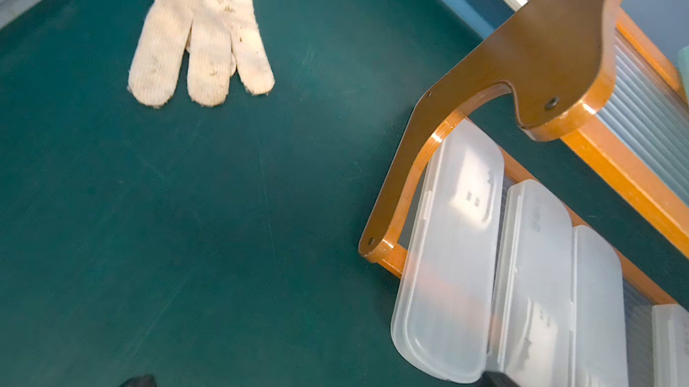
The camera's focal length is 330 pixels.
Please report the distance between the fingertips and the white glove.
25.9 cm
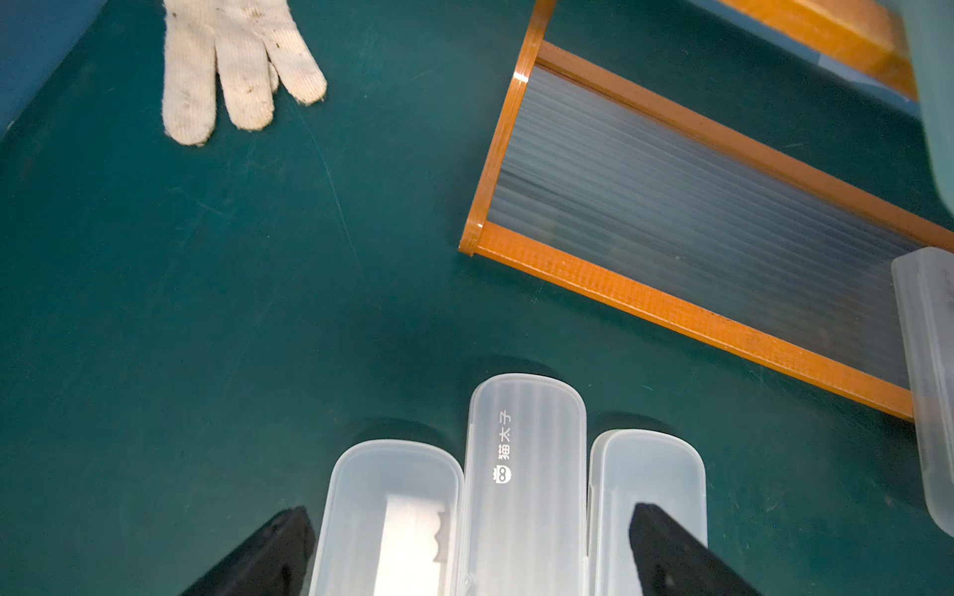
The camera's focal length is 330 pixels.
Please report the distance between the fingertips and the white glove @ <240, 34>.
31.5 cm
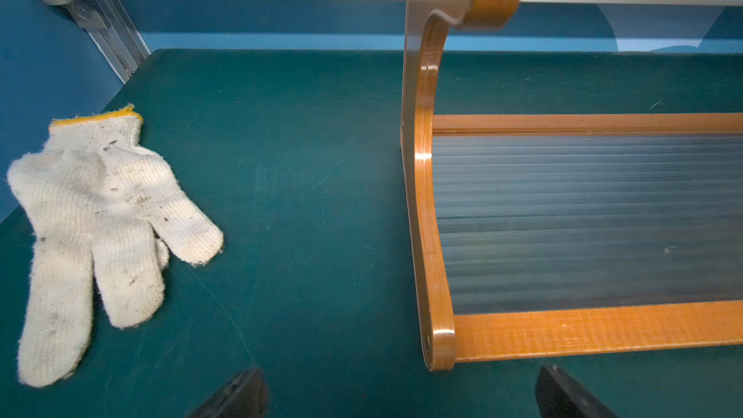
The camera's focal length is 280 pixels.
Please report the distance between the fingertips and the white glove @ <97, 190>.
24.0 cm
